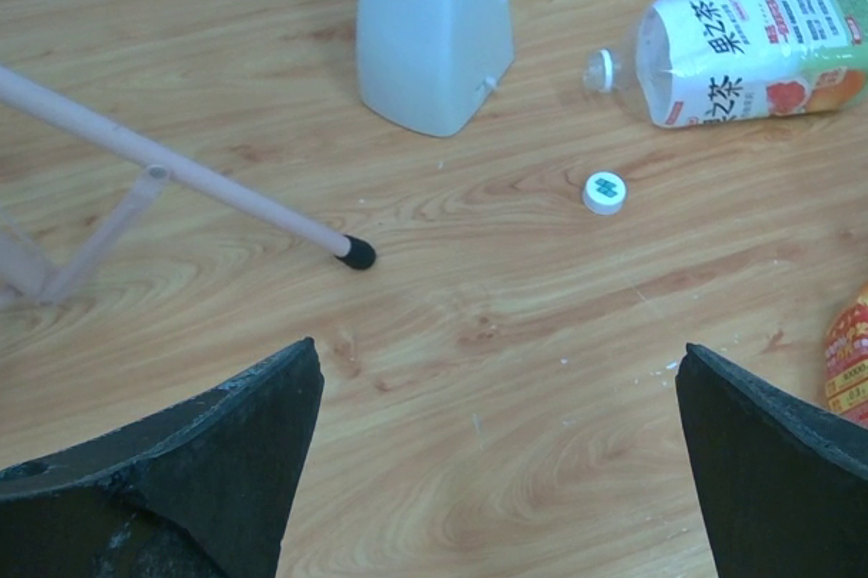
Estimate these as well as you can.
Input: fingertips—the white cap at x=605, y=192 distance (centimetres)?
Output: 31.5 centimetres
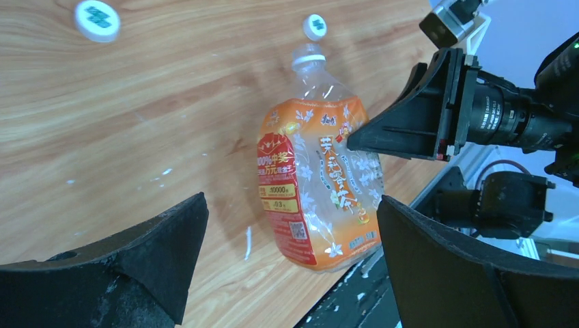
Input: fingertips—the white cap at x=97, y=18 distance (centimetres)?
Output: 22.4 centimetres
